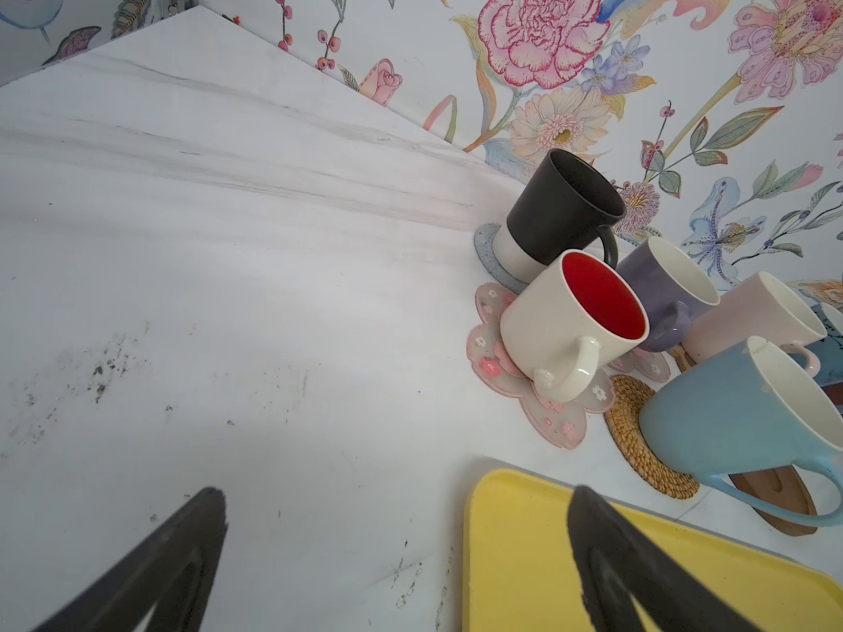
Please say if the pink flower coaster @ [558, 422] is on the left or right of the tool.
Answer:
Right.
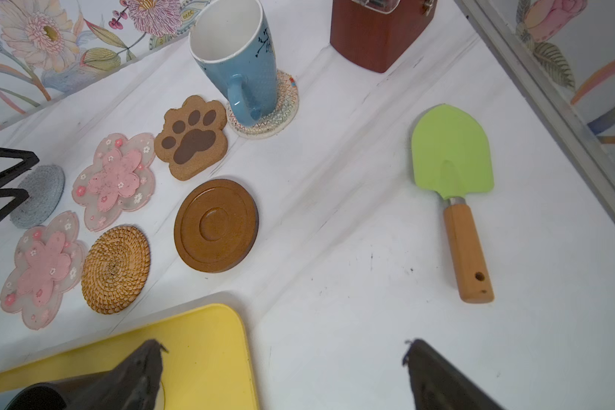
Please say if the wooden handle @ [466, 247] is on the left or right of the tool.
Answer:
Right.
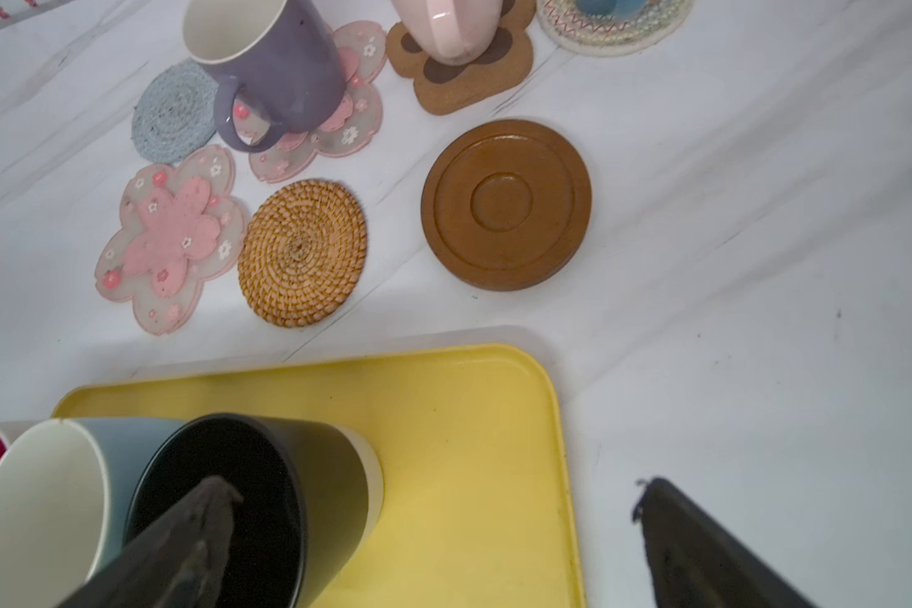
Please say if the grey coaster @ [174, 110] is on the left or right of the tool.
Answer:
Left.
